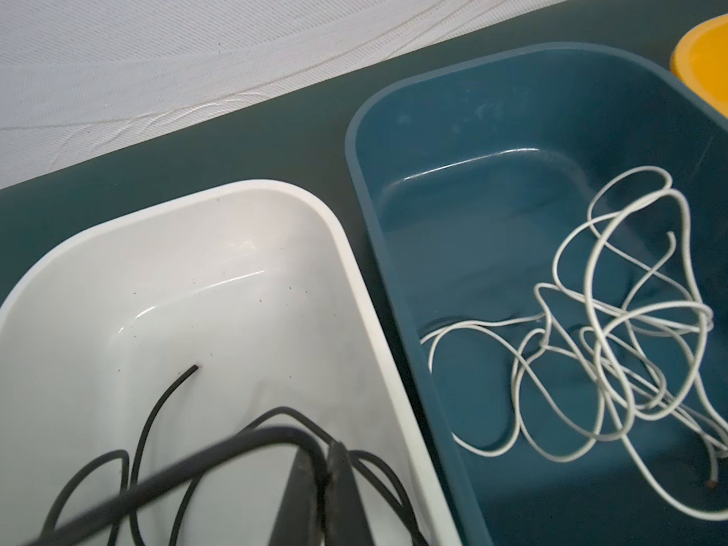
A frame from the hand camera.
what depth is the surface at (319, 502) at
I need it in millimeters. Tell me briefly.

I'd say 78 mm.

Check whether the distance from the camera to the surface at (26, 194) exceeds 200 mm. (Y/N)

Y

Where along the depth axis is the surface at (269, 482), counting from the camera in millimeters? Tell me briefly.

Its depth is about 166 mm.

Estimate the distance between the camera and the surface at (427, 29). I need it in millimeters. Tell me briefly.

Around 345 mm.

Find the depth of the surface at (249, 368). I need it in millimeters. Tell me briefly.

190 mm from the camera.

Could you estimate how far the surface at (397, 472) is from the camera in millimeters? Tell me briefly.

Its depth is about 140 mm.

How far away does the surface at (538, 263) sit from the point where this was shot in millimeters? Tell me briefly.

Its depth is about 220 mm.

